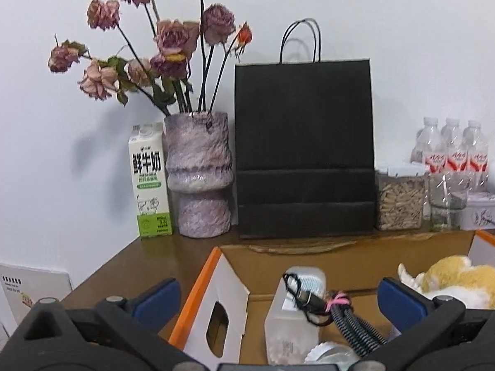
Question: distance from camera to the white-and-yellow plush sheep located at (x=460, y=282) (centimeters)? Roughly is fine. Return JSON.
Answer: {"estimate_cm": 24}

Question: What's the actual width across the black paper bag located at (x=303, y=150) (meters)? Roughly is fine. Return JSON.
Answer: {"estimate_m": 0.25}

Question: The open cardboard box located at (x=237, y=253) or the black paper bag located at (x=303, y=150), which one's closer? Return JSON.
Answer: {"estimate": "open cardboard box"}

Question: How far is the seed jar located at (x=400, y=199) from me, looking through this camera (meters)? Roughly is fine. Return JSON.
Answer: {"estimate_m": 0.56}

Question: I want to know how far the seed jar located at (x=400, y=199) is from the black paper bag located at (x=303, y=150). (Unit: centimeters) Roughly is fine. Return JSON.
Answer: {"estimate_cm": 21}

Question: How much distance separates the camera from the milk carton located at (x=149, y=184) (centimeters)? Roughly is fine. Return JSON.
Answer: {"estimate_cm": 59}

